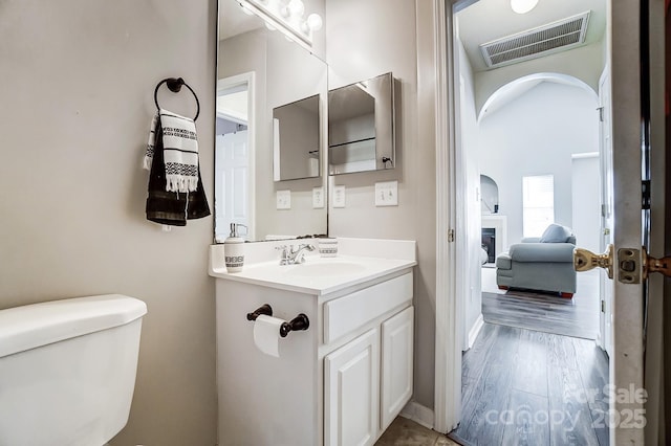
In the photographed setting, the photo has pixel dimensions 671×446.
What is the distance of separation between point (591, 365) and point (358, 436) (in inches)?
79.8

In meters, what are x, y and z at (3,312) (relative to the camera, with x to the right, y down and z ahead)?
(-0.85, 0.23, 0.75)

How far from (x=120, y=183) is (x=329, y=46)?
5.03 feet

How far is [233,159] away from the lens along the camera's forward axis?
139 centimetres

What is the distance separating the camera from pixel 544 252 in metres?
3.78

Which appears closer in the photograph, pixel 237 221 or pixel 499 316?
pixel 237 221

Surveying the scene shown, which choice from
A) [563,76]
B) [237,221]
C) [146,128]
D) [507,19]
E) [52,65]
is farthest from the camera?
[563,76]

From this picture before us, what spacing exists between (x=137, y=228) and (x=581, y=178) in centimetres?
825

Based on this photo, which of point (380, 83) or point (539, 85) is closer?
point (380, 83)

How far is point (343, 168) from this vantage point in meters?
1.83

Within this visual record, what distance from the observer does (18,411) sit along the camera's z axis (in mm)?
671

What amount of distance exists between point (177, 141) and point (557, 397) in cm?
242

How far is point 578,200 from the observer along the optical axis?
651cm

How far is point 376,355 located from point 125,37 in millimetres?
1535

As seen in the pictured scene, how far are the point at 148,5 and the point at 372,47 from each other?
1.12 metres

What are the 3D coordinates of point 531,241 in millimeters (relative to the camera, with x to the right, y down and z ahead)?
(3351, 314, 5031)

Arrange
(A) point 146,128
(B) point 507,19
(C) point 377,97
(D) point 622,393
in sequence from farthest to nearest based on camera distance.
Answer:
(B) point 507,19 → (C) point 377,97 → (A) point 146,128 → (D) point 622,393

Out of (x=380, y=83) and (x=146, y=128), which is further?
(x=380, y=83)

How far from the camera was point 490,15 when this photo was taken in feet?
7.77

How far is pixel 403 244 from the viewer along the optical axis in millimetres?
1576

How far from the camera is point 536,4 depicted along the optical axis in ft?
7.41

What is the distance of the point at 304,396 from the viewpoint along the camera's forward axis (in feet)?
3.22

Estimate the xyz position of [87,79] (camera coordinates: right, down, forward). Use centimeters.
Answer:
(-80, -46, 95)
